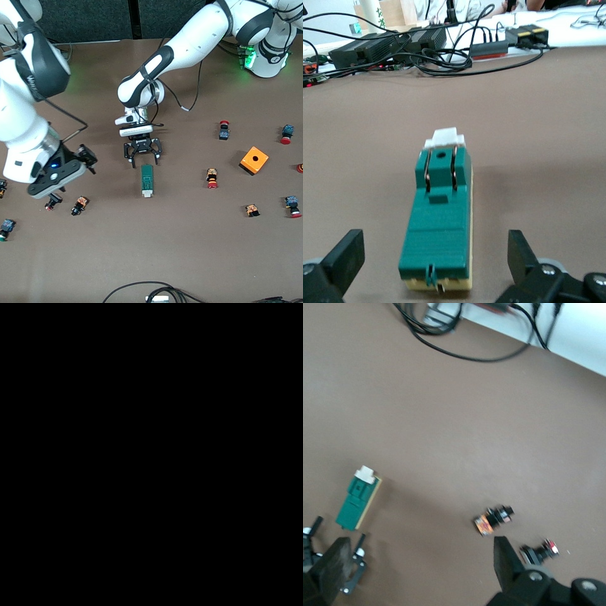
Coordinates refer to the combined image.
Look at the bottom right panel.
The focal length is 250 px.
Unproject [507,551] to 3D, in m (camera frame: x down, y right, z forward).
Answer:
(0.050, 0.027, 0.128)

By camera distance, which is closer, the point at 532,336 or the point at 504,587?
the point at 504,587

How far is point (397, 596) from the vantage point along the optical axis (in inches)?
19.61

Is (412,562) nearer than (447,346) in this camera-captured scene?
Yes

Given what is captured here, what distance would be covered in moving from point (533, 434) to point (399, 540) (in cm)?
35.7

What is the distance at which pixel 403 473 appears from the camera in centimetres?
51.8

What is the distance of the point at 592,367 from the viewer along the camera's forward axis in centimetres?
52.1

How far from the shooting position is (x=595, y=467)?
1.661ft

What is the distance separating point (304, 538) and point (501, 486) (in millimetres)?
414

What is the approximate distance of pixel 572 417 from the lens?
0.516 meters

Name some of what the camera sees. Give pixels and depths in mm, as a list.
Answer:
- switch [358, 499]: 482 mm

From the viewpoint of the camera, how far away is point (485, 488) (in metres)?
0.510

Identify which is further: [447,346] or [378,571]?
[447,346]

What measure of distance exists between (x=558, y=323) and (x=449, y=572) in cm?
56.6

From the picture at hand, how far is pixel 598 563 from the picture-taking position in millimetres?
490

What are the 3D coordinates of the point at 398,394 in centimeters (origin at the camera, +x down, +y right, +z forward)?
(-13.2, -12.5, 53.2)

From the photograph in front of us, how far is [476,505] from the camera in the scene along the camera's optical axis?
507mm

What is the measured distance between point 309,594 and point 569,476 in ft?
1.663
